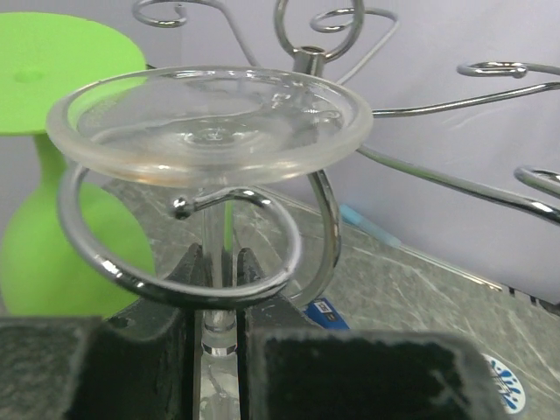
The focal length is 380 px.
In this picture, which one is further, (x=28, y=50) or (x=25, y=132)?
(x=28, y=50)

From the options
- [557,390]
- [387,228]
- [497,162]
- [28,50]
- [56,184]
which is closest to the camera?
[28,50]

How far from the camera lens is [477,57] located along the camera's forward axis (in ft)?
1.600

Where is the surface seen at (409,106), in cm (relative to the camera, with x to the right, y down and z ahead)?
(17.9, -14.5, 54.9)

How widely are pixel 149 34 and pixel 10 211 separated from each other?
32.3 cm

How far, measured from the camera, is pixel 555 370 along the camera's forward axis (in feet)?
1.588

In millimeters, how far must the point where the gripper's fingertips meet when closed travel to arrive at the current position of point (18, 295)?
98

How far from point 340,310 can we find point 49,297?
388 millimetres

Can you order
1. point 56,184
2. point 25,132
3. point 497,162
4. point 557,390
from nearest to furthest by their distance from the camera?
1. point 25,132
2. point 56,184
3. point 557,390
4. point 497,162

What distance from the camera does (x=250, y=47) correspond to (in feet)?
1.940

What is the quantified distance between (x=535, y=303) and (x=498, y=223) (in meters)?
0.133

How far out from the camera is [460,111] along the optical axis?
1.730 ft

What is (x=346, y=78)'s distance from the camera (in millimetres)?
548

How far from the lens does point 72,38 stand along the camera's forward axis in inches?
4.99

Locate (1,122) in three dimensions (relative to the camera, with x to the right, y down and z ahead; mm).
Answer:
(-75, -24, 94)

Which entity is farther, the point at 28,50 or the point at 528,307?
the point at 528,307

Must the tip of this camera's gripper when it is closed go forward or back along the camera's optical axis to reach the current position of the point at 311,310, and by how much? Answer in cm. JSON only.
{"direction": "forward", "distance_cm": 29.6}

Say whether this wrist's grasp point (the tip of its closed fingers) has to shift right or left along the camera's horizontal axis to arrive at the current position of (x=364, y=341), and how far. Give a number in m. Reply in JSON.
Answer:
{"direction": "right", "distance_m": 0.029}

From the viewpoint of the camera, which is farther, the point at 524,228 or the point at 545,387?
the point at 524,228

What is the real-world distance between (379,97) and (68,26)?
0.489 m

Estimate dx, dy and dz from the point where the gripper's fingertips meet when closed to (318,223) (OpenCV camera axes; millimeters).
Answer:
(82, 3, 469)

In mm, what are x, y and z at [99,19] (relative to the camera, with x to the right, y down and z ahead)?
(-230, -243, 459)

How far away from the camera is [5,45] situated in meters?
0.115

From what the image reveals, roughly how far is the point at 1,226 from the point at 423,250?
0.633m

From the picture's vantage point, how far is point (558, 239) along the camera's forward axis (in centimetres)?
57.0

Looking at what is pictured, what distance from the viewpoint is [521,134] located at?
1.689ft

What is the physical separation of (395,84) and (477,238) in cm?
27.3
